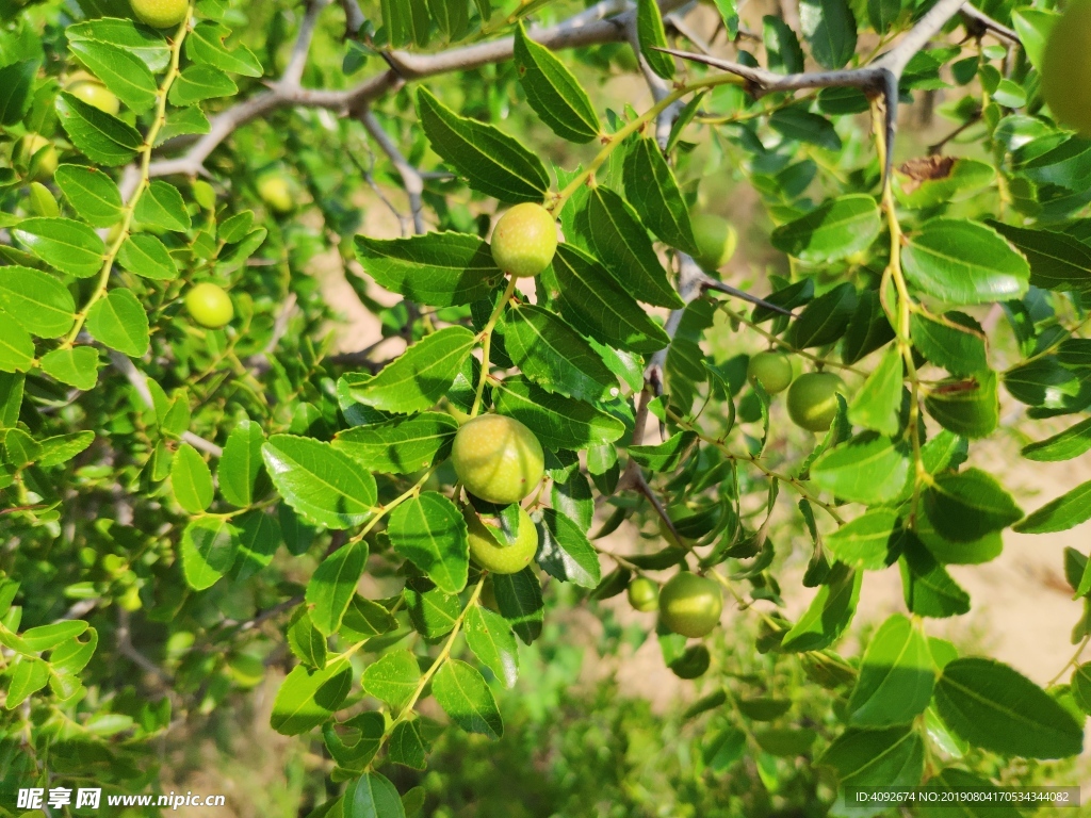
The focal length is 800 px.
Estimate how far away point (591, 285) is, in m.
0.16
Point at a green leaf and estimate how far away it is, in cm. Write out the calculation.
Position in the image: (430, 267)
Endpoints: (357, 257), (502, 276)
Size in pixels = sqrt((502 - 357)^2 + (276 - 257)^2) = 146 px
Physical size: about 3.0 cm
Distance = focal length * physical size / size in pixels = 800 * 3.0 / 146 = 16.4 cm
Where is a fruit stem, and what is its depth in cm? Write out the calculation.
Position in the image: (141, 184)
Endpoints: (65, 348), (190, 4)
Size in pixels = sqrt((190 - 65)^2 + (348 - 4)^2) = 366 px
Physical size: about 9.6 cm
Distance = focal length * physical size / size in pixels = 800 * 9.6 / 366 = 21.0 cm
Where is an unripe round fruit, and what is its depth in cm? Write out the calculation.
Position in the image: (498, 458)
Endpoints: (457, 432), (537, 485)
Size in pixels = sqrt((537 - 457)^2 + (485 - 432)^2) = 96 px
Physical size: about 1.9 cm
Distance = focal length * physical size / size in pixels = 800 * 1.9 / 96 = 15.8 cm
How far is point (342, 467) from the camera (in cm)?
16.9
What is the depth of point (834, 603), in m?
0.15
